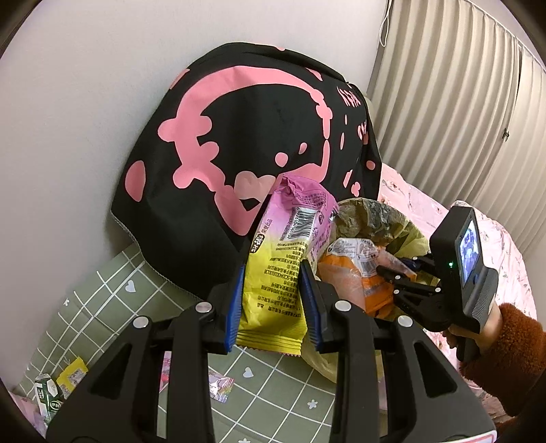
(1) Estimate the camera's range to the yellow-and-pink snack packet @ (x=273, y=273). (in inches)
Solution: 4.3 in
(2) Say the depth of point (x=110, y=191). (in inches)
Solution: 7.5 in
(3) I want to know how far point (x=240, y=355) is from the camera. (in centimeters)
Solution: 23.7 cm
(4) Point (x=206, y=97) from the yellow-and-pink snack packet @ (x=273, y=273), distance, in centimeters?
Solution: 19.8 cm
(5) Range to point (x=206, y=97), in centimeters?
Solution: 19.6 cm
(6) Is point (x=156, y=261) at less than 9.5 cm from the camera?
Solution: no
